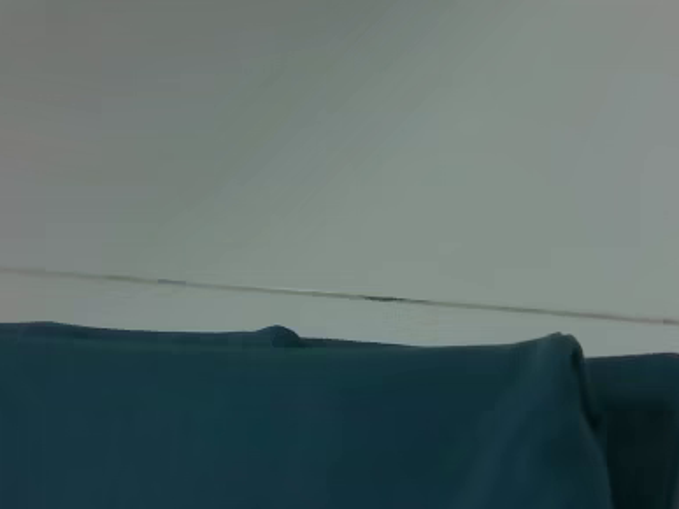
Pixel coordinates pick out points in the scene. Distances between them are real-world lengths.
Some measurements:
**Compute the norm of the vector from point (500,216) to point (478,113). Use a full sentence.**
Taking depth into account, point (500,216) and point (478,113) are 10.1cm apart.

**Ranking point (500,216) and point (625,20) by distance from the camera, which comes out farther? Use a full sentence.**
Out of point (500,216) and point (625,20), the one further from the camera is point (625,20).

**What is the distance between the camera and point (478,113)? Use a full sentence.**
The distance from the camera to point (478,113) is 56.0cm.

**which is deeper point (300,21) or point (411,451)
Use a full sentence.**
From the camera's viewpoint, the farther of point (300,21) and point (411,451) is point (300,21).

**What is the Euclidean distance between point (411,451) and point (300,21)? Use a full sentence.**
Between point (411,451) and point (300,21), the distance is 42.1cm.

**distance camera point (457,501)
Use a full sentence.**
The distance between the lens and point (457,501) is 34.4cm.

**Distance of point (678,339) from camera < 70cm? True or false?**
True

